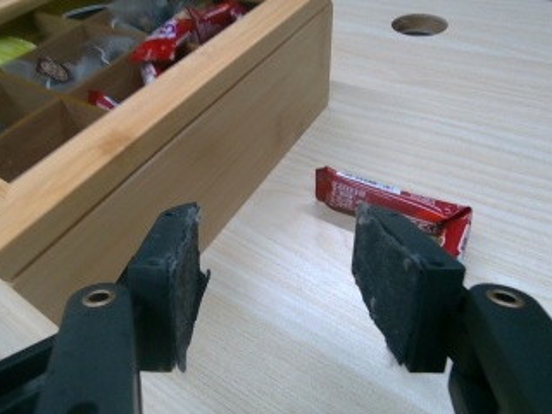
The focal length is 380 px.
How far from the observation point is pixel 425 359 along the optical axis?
0.074 meters

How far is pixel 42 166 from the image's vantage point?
0.413 feet

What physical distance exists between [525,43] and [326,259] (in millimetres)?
277

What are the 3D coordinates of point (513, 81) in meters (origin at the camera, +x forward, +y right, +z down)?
(0.293, 0.176, -0.093)

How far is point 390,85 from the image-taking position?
302 millimetres

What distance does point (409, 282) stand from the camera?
7.3cm

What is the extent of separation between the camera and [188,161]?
0.543ft

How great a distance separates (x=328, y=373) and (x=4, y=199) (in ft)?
0.460

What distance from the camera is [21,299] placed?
190mm

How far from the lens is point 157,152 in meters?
0.147

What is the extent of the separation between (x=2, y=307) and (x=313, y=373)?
6.49 inches

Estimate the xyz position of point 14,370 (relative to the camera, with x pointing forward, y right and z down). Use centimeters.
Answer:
(5.7, -4.2, 2.7)

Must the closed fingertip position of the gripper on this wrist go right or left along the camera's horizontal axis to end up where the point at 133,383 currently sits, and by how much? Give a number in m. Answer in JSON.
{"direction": "left", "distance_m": 0.018}

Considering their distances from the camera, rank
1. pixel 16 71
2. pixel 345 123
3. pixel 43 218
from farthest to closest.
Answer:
1. pixel 345 123
2. pixel 16 71
3. pixel 43 218

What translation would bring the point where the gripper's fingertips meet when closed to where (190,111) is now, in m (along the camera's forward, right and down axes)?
(0.043, -0.035, -0.047)

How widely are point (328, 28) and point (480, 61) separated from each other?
0.150 metres

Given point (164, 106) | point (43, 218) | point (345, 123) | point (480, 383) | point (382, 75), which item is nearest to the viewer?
point (480, 383)

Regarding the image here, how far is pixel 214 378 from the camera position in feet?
0.525

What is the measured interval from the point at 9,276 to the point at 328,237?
0.487 ft

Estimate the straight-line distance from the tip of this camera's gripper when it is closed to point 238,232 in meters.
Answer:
0.103

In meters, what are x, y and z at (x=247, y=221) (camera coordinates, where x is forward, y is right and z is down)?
(0.218, -0.017, 0.009)

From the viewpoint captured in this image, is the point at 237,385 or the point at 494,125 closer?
the point at 237,385

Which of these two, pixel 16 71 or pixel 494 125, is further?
pixel 494 125

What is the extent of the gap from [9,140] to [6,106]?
0.241 ft

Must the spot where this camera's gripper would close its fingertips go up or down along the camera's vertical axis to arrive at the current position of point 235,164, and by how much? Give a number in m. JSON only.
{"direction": "up", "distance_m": 0.029}

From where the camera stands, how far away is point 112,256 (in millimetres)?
144

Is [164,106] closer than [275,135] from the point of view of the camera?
Yes
